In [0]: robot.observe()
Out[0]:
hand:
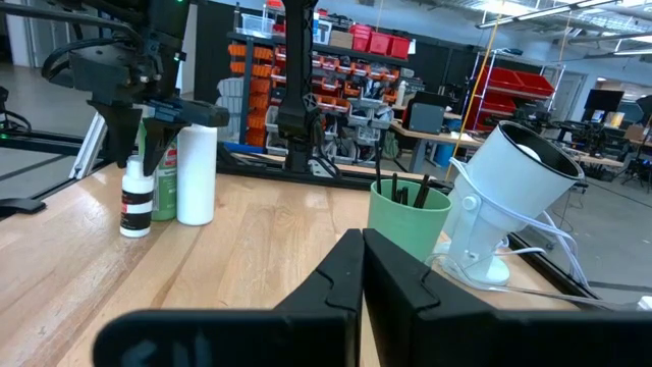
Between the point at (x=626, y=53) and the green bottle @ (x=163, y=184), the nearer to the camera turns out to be the green bottle @ (x=163, y=184).
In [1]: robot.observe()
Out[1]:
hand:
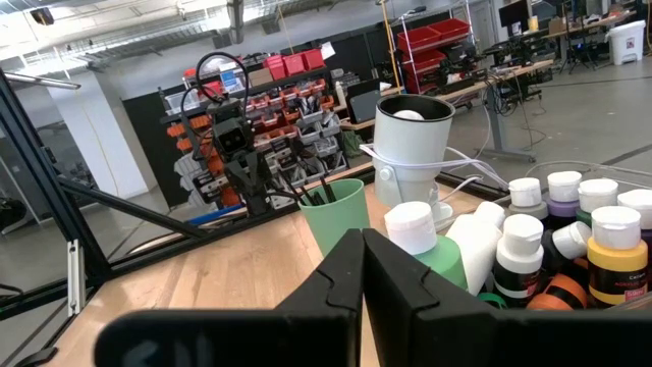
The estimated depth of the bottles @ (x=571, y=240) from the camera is 28.8cm.
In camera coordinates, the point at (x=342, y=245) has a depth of 9.1cm.
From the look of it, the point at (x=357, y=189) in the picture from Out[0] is 70.5cm from the camera.
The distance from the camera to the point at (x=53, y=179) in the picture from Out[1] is 62.7cm.
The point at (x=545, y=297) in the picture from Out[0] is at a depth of 42.9cm.
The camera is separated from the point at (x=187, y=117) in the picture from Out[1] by 242.5cm.
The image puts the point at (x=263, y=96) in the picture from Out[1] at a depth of 220.5cm.
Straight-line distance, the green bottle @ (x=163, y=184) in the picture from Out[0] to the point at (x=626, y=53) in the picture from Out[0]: 617.8cm.
